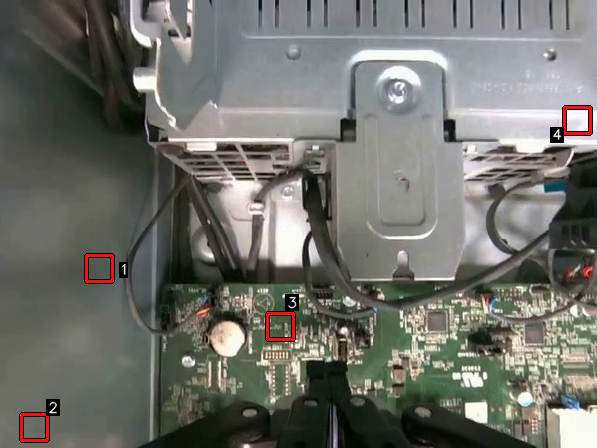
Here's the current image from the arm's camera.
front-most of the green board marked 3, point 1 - Point 1.
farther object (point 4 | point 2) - Point 4.
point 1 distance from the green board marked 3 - 104 mm.
